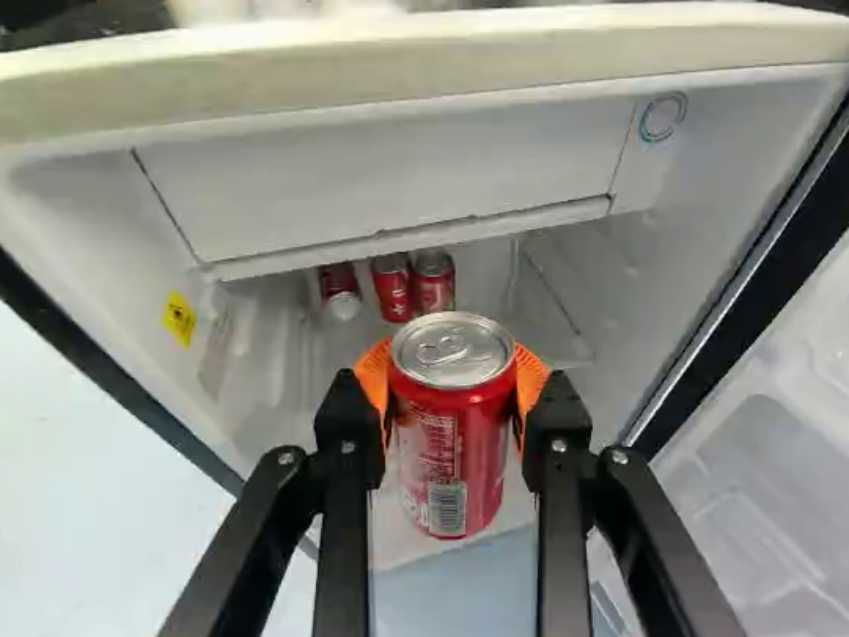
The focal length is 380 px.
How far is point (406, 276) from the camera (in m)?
0.52
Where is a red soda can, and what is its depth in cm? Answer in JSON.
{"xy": [338, 277], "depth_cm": 56.5}
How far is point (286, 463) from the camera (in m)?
0.12
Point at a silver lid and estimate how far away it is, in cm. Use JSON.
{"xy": [450, 348], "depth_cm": 16.7}
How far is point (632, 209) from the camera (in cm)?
35.3
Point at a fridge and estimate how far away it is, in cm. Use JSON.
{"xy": [673, 181], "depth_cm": 32.4}
